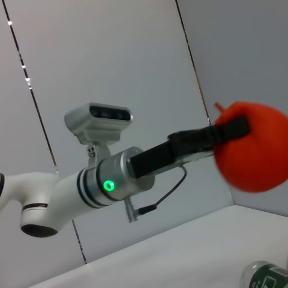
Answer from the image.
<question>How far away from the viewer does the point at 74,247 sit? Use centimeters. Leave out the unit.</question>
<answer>86.3</answer>
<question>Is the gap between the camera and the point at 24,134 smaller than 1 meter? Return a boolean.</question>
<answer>true</answer>
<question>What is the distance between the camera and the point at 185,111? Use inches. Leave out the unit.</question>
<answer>37.3</answer>
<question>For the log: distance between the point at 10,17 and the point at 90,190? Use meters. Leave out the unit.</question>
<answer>0.555</answer>
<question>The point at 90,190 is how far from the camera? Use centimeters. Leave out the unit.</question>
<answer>48.0</answer>
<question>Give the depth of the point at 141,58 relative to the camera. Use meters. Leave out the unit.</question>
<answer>0.923</answer>
